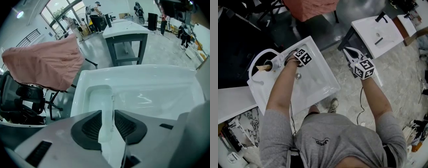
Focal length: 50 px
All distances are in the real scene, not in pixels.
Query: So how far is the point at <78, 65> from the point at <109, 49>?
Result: About 0.407m apart.
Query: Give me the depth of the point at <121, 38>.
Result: Its depth is about 0.379m.
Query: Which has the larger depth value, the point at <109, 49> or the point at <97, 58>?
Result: It's the point at <97, 58>.
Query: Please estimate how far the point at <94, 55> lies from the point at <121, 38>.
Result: 1.087m or so.
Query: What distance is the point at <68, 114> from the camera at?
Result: It's 0.751m away.
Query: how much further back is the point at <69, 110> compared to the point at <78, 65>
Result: Roughly 0.187m.
